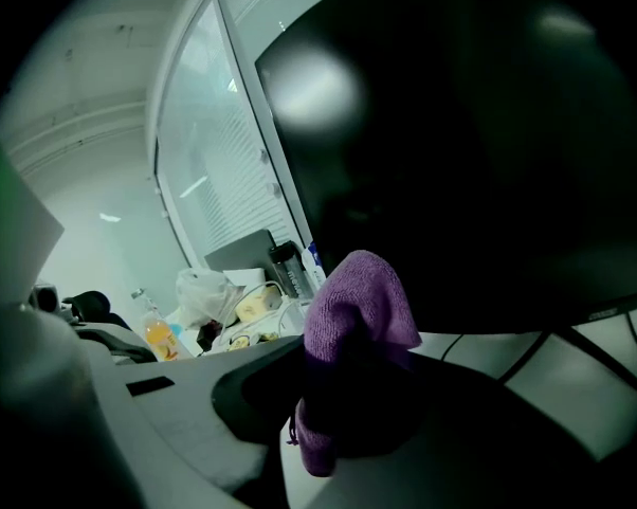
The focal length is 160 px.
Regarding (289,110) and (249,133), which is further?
(249,133)

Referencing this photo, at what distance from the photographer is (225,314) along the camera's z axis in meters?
0.475

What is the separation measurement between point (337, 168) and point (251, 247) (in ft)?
1.503

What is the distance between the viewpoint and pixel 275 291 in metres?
0.516

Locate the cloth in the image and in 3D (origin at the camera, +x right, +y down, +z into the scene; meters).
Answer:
[362,296], at (0.024, 0.023, 0.084)

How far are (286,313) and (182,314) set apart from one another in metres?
0.398

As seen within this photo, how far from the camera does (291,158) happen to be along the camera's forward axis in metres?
0.149

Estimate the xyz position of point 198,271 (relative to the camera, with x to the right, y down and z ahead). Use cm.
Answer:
(-41.7, 5.9, 48.4)

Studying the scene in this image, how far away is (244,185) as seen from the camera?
1.505 ft

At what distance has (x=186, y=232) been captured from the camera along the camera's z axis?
1165mm

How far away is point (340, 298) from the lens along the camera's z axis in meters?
0.087

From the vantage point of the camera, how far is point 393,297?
84mm

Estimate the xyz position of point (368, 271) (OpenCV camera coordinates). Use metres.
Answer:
(0.029, 0.010, 0.089)

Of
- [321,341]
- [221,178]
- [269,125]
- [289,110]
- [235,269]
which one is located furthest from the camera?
[235,269]

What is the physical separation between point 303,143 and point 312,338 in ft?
0.529

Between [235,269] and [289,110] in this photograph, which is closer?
[289,110]

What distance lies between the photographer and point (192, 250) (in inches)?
50.90

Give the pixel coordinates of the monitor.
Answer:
[495, 139]

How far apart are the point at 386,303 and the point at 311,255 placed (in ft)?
0.865
